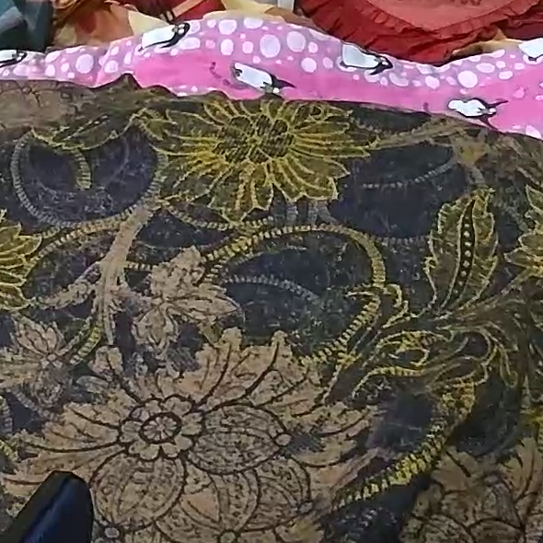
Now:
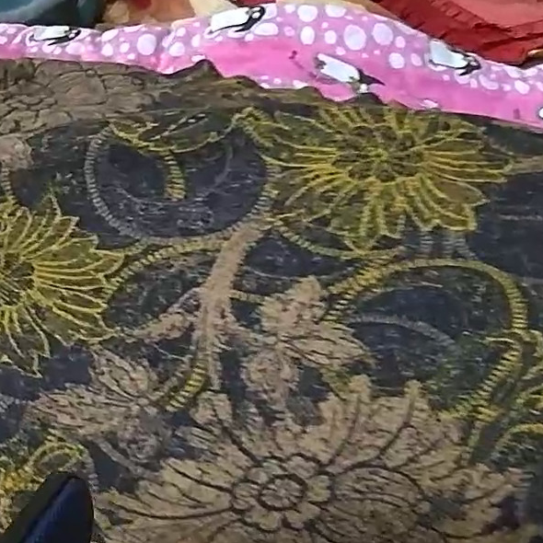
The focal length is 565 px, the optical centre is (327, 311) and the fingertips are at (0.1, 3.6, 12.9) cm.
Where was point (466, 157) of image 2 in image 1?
[334, 137]
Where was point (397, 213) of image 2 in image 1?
[267, 188]
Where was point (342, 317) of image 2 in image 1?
[217, 279]
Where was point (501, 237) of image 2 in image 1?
[362, 204]
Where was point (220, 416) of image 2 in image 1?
[113, 366]
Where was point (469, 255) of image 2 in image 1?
[331, 221]
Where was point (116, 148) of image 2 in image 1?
[35, 149]
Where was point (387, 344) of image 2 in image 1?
[256, 300]
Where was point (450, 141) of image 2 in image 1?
[319, 124]
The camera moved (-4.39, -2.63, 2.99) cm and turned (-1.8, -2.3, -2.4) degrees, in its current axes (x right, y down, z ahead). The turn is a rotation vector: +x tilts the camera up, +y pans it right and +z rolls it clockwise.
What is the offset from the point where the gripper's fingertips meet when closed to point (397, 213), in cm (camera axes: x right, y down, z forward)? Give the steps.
In image 1: (267, 188)
Lens distortion: small
Corrected for the turn = (267, 188) rotated by (1.8, 2.3, 2.4) degrees = (295, 168)
Shift in x = 295 - 397 = -102 px
Pixels from centre = 295 - 327 = -32 px
Depth = (focal length * move right - pixels from centre * move ahead) / shift = (565 * (-4.39) - (-32) * 2.99) / (-102) = (-2480.35 - (-95.68)) / (-102) = -2384.67 / (-102) = 23.4 cm
Right of the camera = (x - centre x) * depth / focal length = (397 - 327) * 23.4 / 565 = 2.9 cm
Down from the camera = (y - centre y) * depth / focal length = (213 - 311) * 23.4 / 565 = -4.1 cm
From the fingertips = (right, down, depth) - fingertips = (2.9, -4.1, 23.4) - (0.1, 3.6, 12.9) = (2.8, -7.7, 10.5) cm
Between the fingers? no
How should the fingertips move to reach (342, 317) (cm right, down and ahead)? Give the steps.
In image 1: (217, 279)
Lens distortion: small
Corrected for the turn = (217, 279) rotated by (1.8, 2.3, 2.4) degrees = (242, 257)
Shift in x = 242 - 342 = -100 px
Pixels from centre = 242 - 327 = -85 px
Depth = (focal length * move right - pixels from centre * move ahead) / shift = (565 * (-4.39) - (-85) * 2.99) / (-100) = (-2480.35 - (-254.15)) / (-100) = -2226.2 / (-100) = 22.3 cm
Right of the camera = (x - centre x) * depth / focal length = (342 - 327) * 22.3 / 565 = 0.6 cm
Down from the camera = (y - centre y) * depth / focal length = (317 - 311) * 22.3 / 565 = 0.2 cm
From the fingertips = (right, down, depth) - fingertips = (0.6, 0.2, 22.3) - (0.1, 3.6, 12.9) = (0.5, -3.4, 9.4) cm
Between the fingers? no
